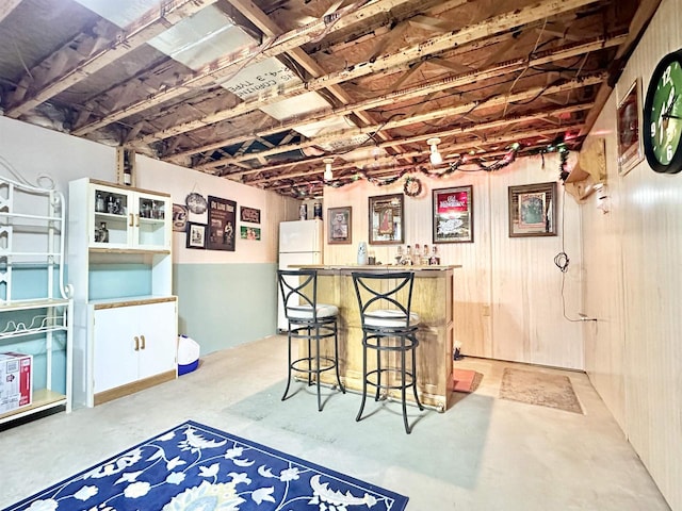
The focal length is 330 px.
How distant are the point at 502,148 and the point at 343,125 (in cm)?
208

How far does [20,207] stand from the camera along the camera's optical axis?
112 inches

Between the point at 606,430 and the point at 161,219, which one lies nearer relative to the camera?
the point at 606,430

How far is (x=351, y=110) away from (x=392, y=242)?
2.36 m

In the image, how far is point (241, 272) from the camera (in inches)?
202

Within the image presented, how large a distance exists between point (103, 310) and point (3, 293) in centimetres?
74

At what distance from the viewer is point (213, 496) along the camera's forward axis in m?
1.71

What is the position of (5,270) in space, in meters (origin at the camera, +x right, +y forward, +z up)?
(-2.81, 2.74, -0.13)

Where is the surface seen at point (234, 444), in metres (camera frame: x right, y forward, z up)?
(-0.71, 2.20, -1.27)

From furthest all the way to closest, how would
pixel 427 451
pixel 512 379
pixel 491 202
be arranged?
pixel 491 202
pixel 512 379
pixel 427 451

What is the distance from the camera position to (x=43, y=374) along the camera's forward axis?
115 inches

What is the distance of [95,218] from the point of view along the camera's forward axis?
3104 mm

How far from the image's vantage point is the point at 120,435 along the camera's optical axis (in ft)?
7.63

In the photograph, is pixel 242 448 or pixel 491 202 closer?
pixel 242 448

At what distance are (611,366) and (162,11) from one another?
153 inches

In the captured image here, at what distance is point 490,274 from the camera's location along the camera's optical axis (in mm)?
4242

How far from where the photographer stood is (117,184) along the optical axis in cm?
323

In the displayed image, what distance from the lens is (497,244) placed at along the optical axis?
422 cm

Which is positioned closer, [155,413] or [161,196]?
[155,413]

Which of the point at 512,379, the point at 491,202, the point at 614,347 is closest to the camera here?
the point at 614,347

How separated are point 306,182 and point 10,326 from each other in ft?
12.9

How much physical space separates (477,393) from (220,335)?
11.2 ft

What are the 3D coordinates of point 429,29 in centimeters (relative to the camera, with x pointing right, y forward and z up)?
(55, 204, 141)
